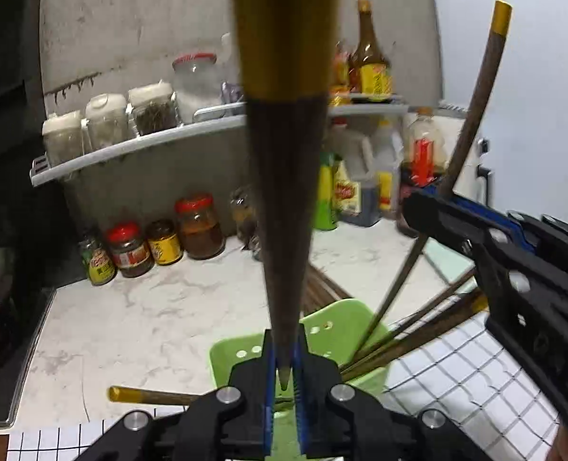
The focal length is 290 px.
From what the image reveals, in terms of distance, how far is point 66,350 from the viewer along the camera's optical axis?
379 millimetres

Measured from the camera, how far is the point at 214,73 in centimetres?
48.7

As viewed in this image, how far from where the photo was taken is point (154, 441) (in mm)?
55

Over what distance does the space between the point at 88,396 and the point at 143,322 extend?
0.559 ft

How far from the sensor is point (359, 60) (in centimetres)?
56.4

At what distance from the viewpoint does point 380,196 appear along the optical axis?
705mm

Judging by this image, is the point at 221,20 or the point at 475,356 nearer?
the point at 475,356

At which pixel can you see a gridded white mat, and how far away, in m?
(463,389), 0.267 m

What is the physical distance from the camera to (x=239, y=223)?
63.5cm

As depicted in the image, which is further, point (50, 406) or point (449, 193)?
point (50, 406)

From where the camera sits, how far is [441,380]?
0.288 metres

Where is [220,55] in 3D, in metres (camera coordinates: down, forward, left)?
(-0.335, 0.475, 0.117)

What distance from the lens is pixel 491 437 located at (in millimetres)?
198

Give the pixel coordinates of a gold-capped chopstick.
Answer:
(287, 146)

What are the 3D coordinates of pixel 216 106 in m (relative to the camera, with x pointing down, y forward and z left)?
(-0.222, 0.481, 0.117)

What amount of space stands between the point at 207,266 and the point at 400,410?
1.507ft

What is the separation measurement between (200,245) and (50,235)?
1.214 ft

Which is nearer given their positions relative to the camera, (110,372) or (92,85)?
(110,372)

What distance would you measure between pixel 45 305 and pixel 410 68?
1.137 m
